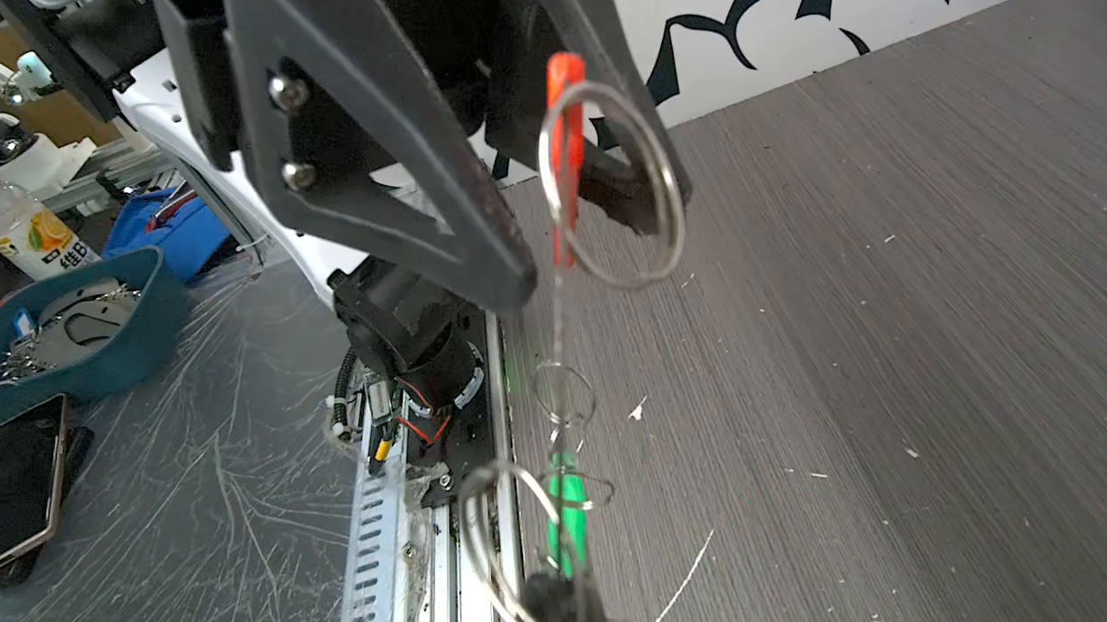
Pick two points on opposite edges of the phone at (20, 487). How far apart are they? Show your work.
Actual span: about 16.0 cm
Endpoints: (2, 567), (41, 403)
Apparent span = sqrt((41 - 2)^2 + (567 - 403)^2) = 169 px
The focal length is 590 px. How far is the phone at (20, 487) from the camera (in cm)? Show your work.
Depth = focal length * actual span / apparent span = 590 * 16.0 / 169 = 55.9 cm
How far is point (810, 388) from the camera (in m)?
0.417
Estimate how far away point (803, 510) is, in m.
0.367
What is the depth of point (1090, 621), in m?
0.295
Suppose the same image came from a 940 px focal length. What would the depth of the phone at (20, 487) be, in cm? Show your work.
Depth = focal length * actual span / apparent span = 940 * 16.0 / 169 = 89.0 cm
